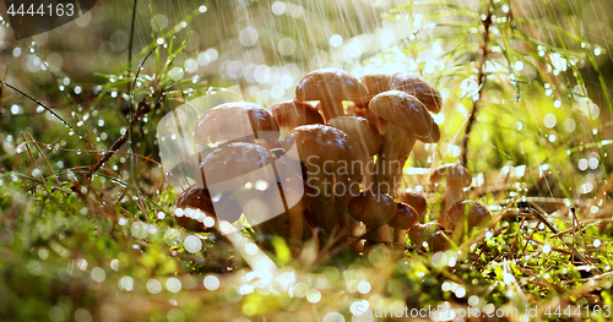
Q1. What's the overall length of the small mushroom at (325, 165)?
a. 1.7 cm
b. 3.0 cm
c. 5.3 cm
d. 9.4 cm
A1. c

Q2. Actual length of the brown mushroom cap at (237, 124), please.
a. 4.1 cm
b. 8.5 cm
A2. a

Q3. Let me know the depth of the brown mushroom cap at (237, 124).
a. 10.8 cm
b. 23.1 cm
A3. b

